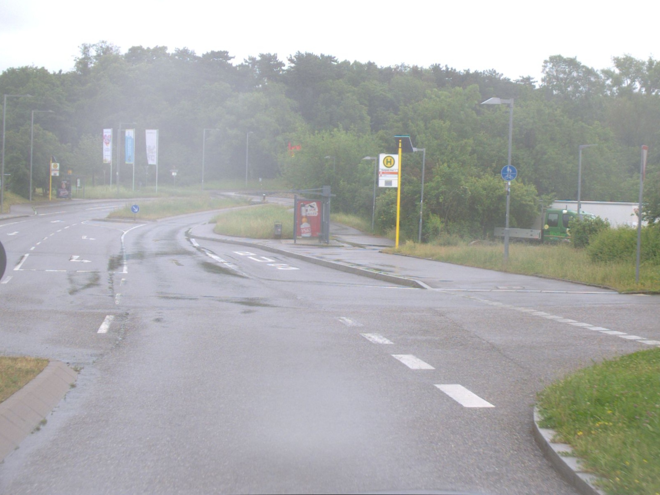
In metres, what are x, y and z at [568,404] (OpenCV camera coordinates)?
(1.77, 1.15, 10.46)

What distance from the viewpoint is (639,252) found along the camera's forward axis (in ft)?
110

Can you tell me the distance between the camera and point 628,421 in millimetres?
9267

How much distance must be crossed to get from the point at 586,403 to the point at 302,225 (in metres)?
63.0

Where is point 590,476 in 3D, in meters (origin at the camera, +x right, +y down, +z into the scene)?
(1.44, 1.26, 7.80)

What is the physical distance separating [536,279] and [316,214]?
36788 millimetres

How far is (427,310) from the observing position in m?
23.3

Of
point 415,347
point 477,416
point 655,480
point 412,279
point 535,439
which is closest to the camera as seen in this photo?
point 655,480

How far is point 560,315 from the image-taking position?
22.0m

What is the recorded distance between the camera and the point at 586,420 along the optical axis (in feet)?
31.2

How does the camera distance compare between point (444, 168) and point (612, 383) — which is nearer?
point (612, 383)

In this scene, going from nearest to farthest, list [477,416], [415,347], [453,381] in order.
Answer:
[477,416] < [453,381] < [415,347]

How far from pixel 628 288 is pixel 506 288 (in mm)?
2515

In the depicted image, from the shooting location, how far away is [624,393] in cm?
1057

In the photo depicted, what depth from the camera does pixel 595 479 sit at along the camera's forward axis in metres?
7.75

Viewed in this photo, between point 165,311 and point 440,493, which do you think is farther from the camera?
point 165,311

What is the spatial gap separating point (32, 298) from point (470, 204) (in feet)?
145

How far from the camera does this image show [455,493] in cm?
801

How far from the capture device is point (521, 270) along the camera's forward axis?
36.1 metres

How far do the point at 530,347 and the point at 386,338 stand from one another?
7.03 feet

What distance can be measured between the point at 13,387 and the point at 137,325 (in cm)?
890

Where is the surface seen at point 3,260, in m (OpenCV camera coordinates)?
(-2.92, 0.11, 12.67)

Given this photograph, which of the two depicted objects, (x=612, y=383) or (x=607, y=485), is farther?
(x=612, y=383)
